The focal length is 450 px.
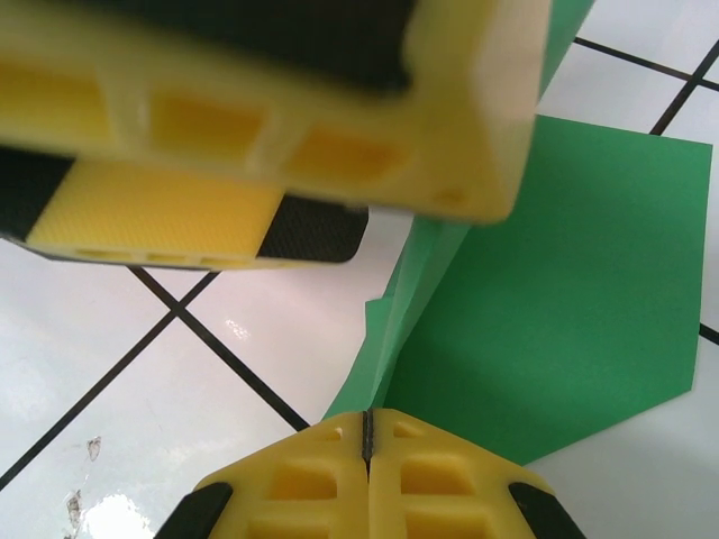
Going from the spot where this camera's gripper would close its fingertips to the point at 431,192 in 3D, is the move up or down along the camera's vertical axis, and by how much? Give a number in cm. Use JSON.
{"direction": "up", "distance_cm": 4.3}

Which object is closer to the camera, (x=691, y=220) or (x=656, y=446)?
(x=656, y=446)

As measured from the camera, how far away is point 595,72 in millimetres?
188

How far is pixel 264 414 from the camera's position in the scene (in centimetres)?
14.3

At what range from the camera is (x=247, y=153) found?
0.039 meters

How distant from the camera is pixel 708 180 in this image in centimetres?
15.7

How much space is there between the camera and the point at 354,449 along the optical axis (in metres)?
0.073

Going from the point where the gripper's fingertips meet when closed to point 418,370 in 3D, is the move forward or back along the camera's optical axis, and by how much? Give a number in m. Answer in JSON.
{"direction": "forward", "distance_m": 0.046}

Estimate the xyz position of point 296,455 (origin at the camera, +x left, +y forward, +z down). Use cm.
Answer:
(1.0, 7.2, 2.9)

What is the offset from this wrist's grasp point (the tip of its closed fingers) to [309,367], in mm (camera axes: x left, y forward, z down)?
(19, 55, -3)

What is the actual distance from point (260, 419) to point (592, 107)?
17.6 centimetres

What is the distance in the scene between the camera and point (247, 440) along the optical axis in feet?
0.460

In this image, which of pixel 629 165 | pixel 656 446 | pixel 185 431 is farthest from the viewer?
pixel 629 165

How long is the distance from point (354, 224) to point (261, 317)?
72 millimetres

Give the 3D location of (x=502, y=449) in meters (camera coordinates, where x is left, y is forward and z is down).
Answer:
(-0.042, 0.127, 0.051)

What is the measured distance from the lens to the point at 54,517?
0.453 ft

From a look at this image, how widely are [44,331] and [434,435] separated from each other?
6.44 inches

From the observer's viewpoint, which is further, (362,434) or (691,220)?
(691,220)

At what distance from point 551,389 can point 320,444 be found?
0.086 metres

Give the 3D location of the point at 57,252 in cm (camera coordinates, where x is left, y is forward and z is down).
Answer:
(5.4, 7.8, -0.4)

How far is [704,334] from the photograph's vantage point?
0.440 feet

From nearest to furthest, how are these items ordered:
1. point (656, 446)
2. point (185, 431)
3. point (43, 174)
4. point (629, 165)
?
point (43, 174), point (656, 446), point (185, 431), point (629, 165)

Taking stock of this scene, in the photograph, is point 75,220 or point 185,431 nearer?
point 75,220

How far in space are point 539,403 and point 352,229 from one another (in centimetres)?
8.0

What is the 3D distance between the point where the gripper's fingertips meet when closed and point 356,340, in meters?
0.058

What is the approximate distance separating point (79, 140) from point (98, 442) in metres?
0.145

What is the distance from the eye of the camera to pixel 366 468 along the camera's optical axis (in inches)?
2.65
